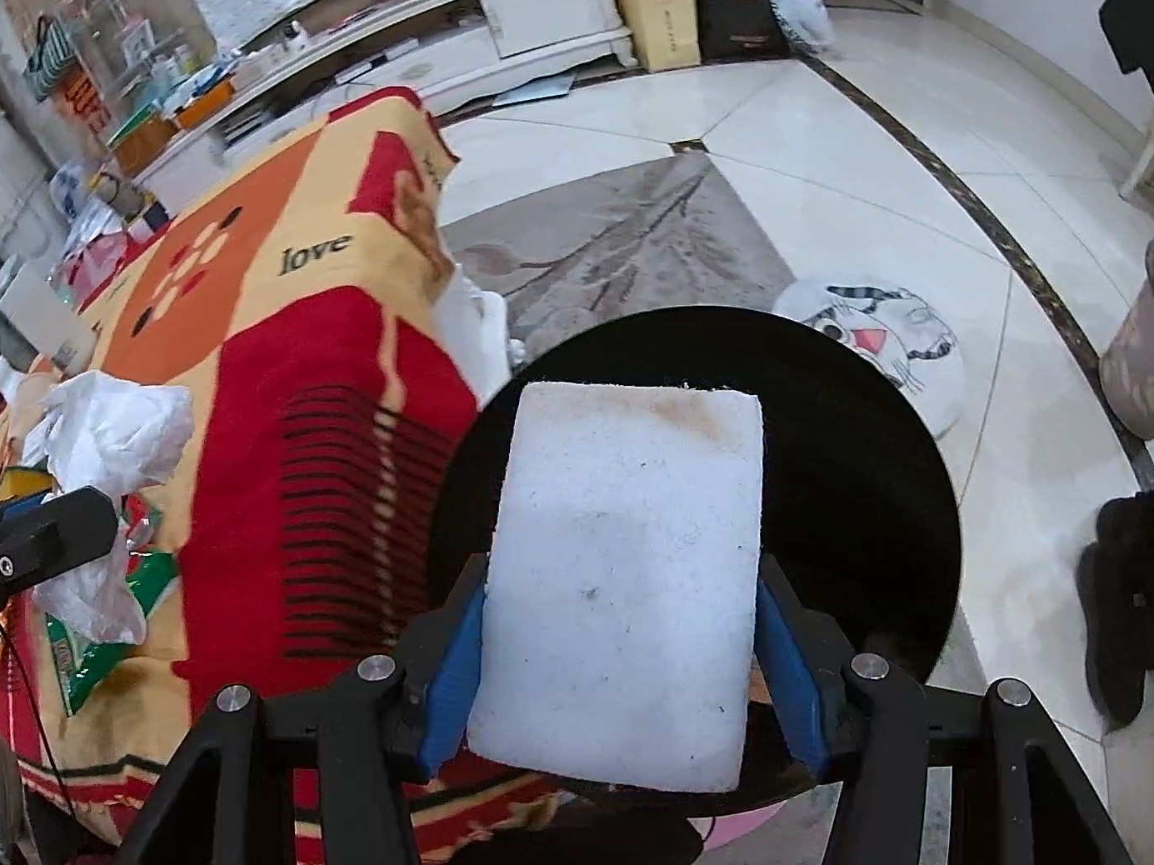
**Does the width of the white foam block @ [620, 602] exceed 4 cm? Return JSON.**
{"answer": true}

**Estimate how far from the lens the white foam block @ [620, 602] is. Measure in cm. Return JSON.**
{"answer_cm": 9.7}

